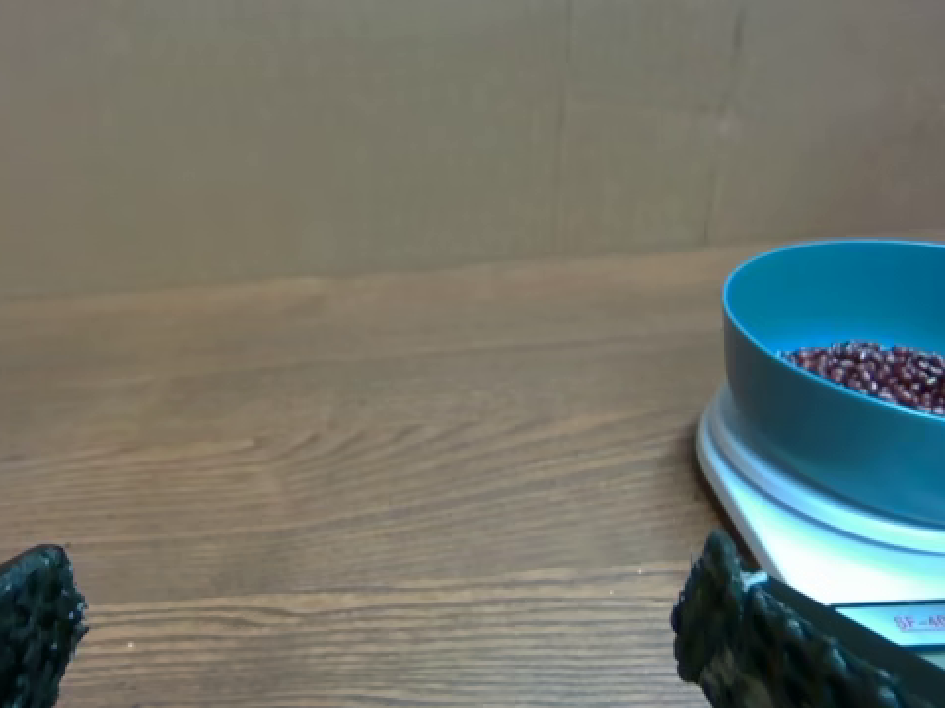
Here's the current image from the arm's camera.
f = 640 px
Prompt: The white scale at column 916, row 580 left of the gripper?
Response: No.

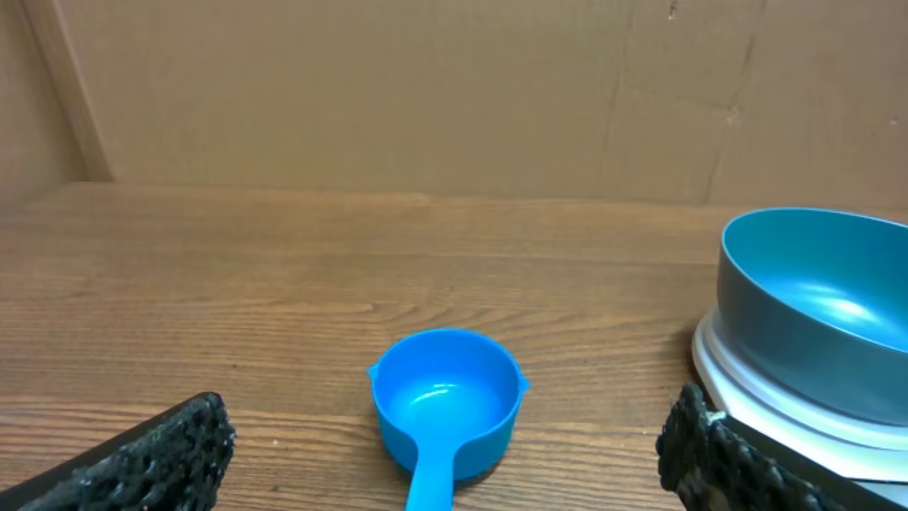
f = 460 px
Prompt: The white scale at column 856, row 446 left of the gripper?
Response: No.

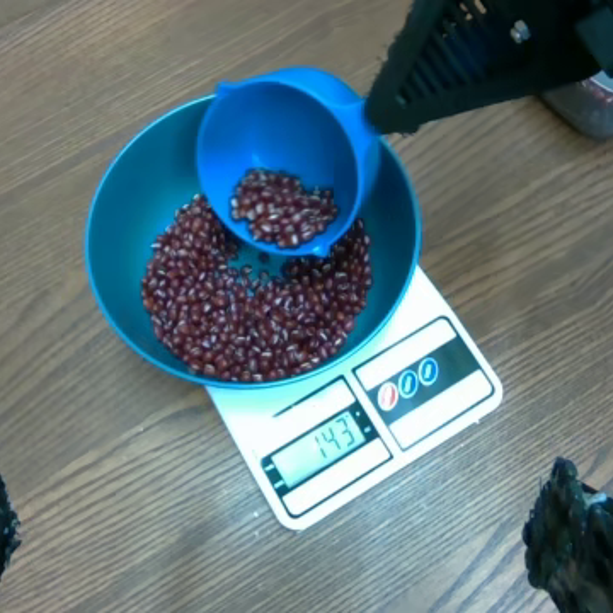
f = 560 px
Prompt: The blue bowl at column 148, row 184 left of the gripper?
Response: Yes.

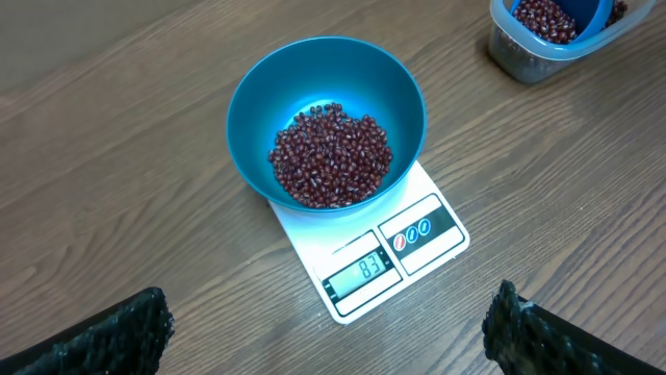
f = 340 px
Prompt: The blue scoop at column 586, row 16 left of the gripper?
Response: No.

